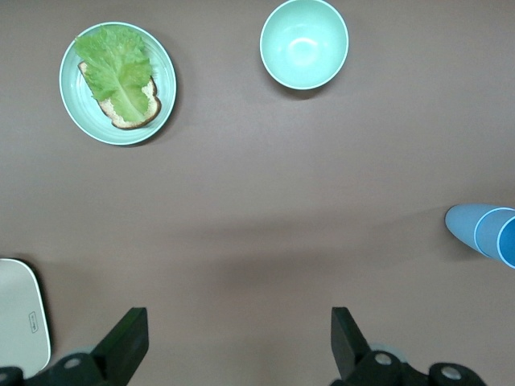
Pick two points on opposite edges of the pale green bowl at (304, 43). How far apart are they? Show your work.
Physical size ≈ 13.7 cm
Edges: (259, 45), (348, 45)
Size in the image = 348 − 259 = 89 px
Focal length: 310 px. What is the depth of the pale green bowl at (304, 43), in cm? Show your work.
Depth = focal length × physical size / size in the image = 310 × 13.7 / 89 = 47.7 cm
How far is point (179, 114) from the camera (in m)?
0.541
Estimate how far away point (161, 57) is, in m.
0.519
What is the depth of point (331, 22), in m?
0.482
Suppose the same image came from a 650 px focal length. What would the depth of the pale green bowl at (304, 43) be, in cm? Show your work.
Depth = focal length × physical size / size in the image = 650 × 13.7 / 89 = 100.1 cm
